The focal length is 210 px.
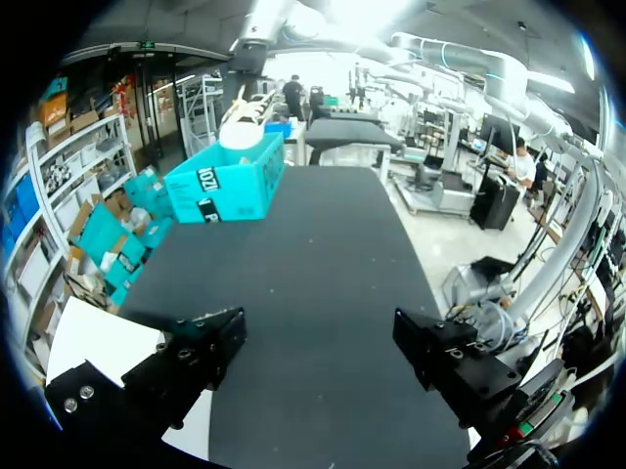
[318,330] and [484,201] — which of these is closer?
[318,330]

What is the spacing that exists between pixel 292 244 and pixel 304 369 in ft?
0.90

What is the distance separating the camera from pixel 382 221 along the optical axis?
1.739 feet

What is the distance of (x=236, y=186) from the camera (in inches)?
18.34

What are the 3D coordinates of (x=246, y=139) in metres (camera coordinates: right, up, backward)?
(-0.147, 0.207, -0.368)

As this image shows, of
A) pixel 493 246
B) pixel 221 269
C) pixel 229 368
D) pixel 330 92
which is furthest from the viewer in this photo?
pixel 330 92

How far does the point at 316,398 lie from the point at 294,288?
199 mm

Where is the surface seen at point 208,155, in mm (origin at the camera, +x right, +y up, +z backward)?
(-415, 319, -651)

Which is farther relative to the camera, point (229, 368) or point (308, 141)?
point (308, 141)

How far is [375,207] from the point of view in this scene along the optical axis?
582 mm

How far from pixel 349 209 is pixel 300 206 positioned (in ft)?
0.45

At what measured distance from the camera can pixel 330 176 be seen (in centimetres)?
75.5

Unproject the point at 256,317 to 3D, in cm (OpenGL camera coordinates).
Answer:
(-10.5, -12.9, -32.1)

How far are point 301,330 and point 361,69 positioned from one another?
64.72 inches

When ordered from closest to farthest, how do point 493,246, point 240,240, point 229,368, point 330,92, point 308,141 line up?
point 229,368
point 240,240
point 308,141
point 493,246
point 330,92

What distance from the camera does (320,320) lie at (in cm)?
31.8

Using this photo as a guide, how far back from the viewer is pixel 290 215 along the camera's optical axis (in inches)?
21.60

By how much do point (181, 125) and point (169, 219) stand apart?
8.645 ft

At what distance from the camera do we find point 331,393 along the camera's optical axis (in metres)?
0.23

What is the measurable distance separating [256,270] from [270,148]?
14.31 inches

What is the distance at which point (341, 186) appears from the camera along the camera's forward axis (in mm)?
689

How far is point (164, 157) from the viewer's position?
2.90 metres

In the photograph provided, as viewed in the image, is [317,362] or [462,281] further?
[462,281]
